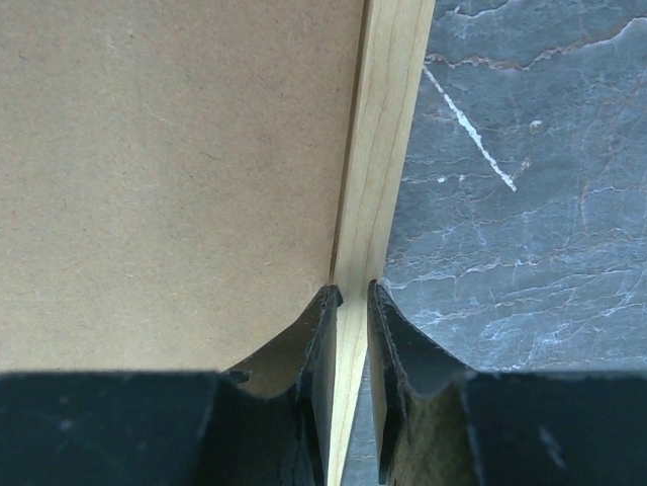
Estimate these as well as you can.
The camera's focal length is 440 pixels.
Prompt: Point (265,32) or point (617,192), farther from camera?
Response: point (617,192)

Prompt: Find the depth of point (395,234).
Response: 15.7 centimeters

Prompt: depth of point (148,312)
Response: 15.9 centimeters

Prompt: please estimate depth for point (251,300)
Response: 16.0 centimeters

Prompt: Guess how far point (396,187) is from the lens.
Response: 14.3 centimeters

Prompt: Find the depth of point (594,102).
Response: 13.5 centimeters

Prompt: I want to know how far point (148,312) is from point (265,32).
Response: 10.2 centimeters

